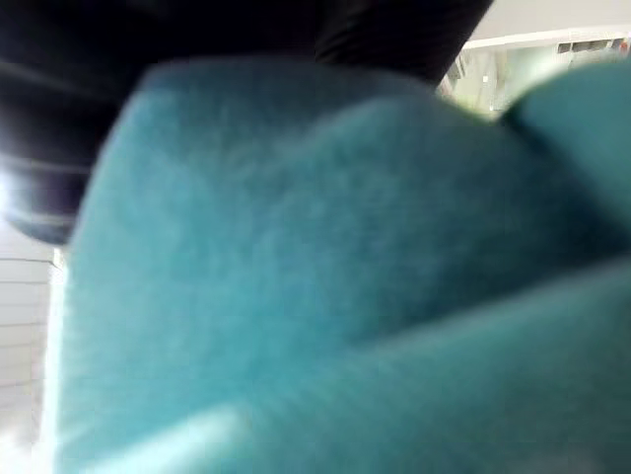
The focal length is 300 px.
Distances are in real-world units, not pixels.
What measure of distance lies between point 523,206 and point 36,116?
116 mm

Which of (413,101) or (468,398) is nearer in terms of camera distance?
(468,398)

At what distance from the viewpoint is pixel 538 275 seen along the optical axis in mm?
52

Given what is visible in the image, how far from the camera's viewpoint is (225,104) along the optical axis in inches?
1.93

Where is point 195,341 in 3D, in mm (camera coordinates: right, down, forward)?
(-20, 17, 55)

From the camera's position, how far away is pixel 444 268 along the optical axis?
0.050 m

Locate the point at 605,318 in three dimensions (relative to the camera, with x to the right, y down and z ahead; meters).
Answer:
(0.035, 0.008, 0.034)

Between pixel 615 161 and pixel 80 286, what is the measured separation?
0.308 ft

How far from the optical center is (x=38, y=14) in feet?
0.215

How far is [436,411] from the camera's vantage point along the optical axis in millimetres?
40

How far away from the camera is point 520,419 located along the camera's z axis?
34 millimetres

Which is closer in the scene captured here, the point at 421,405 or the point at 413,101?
the point at 421,405

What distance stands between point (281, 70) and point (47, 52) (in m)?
0.061

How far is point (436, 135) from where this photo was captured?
0.188 feet

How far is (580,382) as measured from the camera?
0.030 m

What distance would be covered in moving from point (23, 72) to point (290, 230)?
77 millimetres

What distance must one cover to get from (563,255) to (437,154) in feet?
0.098

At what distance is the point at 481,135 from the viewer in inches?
2.43

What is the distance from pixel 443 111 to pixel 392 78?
14 mm

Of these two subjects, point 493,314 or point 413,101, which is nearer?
point 493,314

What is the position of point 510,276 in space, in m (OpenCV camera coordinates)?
(0.035, 0.005, 0.051)
